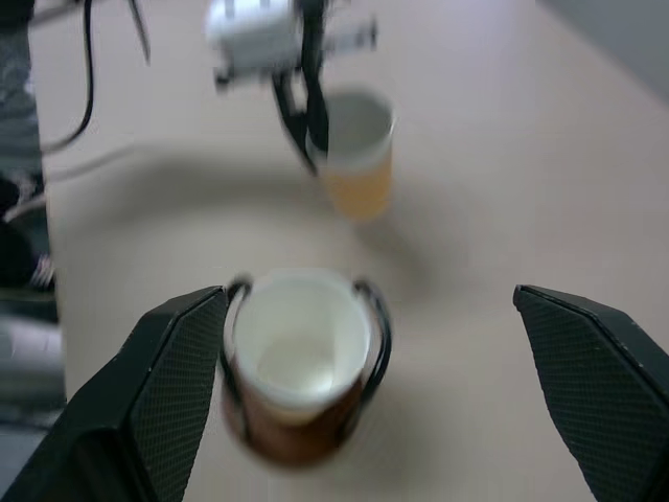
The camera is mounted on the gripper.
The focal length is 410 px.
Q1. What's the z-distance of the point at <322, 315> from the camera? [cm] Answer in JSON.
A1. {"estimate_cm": 27.9}

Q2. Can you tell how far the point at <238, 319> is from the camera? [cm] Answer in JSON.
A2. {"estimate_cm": 24.2}

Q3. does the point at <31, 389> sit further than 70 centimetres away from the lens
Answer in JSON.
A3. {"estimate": false}

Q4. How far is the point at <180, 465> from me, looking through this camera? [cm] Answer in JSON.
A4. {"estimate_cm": 7.1}

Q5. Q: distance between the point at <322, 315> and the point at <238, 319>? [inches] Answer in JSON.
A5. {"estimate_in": 2.4}

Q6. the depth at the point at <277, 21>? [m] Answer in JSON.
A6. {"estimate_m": 0.211}

